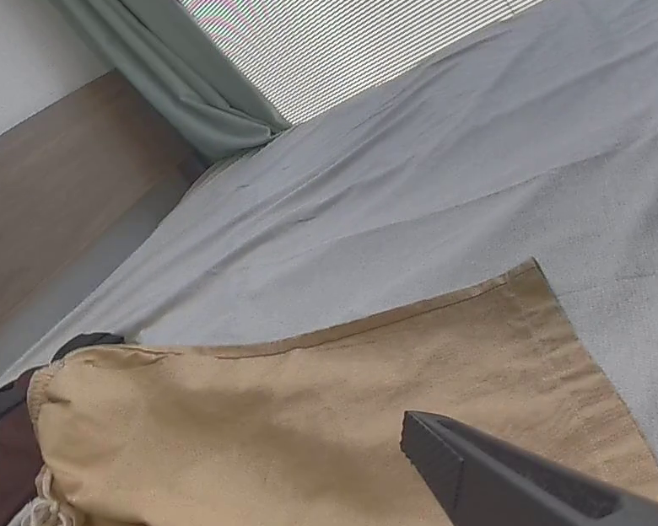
**What is the depth value of pixel (280,25)? Tell me briefly.**
Estimated at 111.3 cm.

**How far away from the viewer does pixel (585,194) sit? Answer in a sentence.**
I'd say 34.2 cm.

**What is the depth value of pixel (51,324)? Answer in a sentence.**
I'd estimate 93.5 cm.

**How far is pixel (537,24) from where the picture was taken? Tell me briefly.**
Close to 71.2 cm.

**Checking: how far is pixel (585,194) from pixel (22,442)? Tell me briefly.**
Approximately 64.1 cm.

